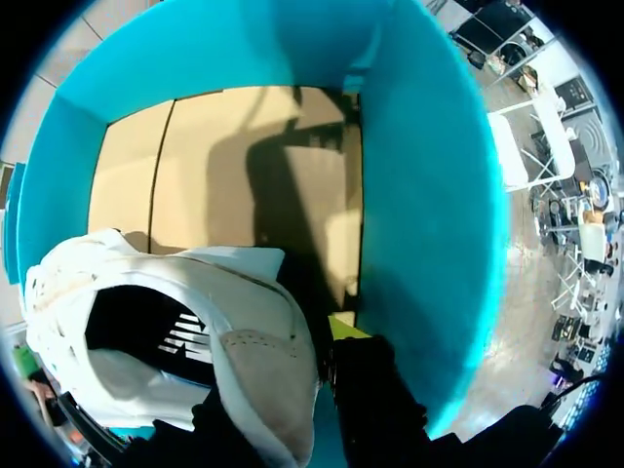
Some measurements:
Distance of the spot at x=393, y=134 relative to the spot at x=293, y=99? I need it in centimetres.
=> 11.9 cm.
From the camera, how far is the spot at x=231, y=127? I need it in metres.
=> 0.172 m.
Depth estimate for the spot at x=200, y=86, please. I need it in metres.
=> 0.155 m.
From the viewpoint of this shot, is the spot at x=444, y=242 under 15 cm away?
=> Yes.
